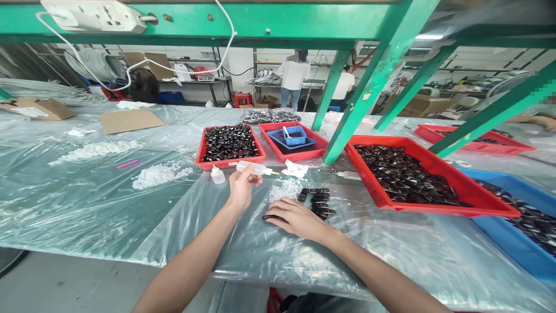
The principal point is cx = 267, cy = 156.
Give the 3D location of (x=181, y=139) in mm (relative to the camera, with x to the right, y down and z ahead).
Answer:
(-452, -115, 712)

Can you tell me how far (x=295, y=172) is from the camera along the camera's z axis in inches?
19.13

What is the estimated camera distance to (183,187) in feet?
1.441

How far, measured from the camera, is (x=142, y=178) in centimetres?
46.8

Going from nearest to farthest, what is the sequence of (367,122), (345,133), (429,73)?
(345,133), (429,73), (367,122)

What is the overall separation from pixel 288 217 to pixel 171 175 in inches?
17.27

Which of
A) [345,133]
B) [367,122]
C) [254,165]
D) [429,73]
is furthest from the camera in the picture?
[367,122]

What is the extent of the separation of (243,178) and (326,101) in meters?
0.613

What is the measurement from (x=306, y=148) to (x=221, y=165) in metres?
0.398

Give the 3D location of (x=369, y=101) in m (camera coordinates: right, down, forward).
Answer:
(0.248, -0.176, 0.330)

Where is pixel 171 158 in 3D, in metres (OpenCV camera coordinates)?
(-0.405, 0.014, 0.574)

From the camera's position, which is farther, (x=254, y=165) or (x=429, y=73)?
(x=429, y=73)

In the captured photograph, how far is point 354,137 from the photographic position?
1.972 feet

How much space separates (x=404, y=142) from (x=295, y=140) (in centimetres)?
42.3

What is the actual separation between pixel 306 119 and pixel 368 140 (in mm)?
477

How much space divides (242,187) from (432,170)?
598mm

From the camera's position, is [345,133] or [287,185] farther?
[287,185]

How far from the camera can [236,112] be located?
109.9cm

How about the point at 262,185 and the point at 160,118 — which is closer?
the point at 262,185

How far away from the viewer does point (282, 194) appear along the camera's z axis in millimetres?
418

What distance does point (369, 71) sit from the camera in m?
0.290

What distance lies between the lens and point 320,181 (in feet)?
1.555

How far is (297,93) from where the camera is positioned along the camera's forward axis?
2399mm
